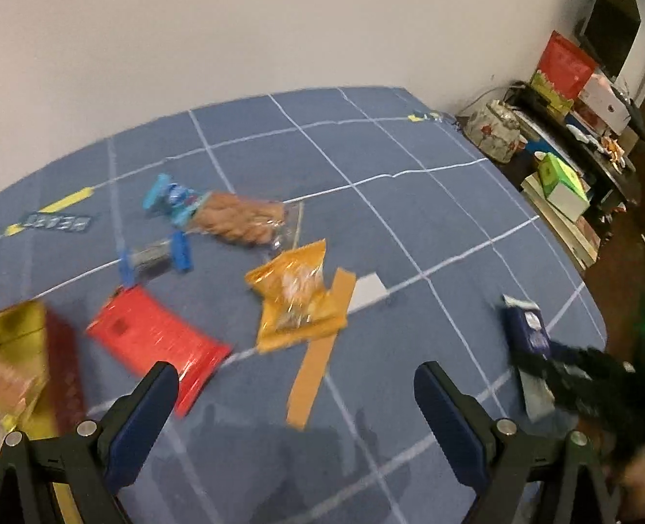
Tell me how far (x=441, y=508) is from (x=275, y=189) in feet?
1.09

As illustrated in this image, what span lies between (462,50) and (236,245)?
26.04 inches

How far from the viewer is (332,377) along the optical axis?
20.8cm

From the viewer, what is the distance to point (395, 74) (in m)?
0.50

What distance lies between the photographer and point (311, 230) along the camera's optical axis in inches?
11.02

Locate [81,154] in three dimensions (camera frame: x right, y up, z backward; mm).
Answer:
(-330, 159, -298)

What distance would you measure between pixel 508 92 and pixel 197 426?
3.379 ft

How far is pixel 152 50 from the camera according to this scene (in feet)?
0.88

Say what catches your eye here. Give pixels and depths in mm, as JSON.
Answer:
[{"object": "orange packet", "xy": [296, 290], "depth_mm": 213}, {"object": "gold tin", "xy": [50, 339], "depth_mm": 138}, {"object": "red packet", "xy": [157, 334], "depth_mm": 188}]

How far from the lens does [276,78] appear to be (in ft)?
1.33

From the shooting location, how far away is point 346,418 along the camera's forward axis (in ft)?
0.63

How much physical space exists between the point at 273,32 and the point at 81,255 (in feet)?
1.26

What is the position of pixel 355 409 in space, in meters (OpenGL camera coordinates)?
(0.025, -0.106, -0.197)

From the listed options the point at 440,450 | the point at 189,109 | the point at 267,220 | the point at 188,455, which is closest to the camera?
the point at 188,455

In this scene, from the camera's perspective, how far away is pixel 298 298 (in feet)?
0.70

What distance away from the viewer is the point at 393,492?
0.539ft

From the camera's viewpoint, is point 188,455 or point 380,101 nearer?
point 188,455

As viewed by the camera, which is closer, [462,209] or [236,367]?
[236,367]
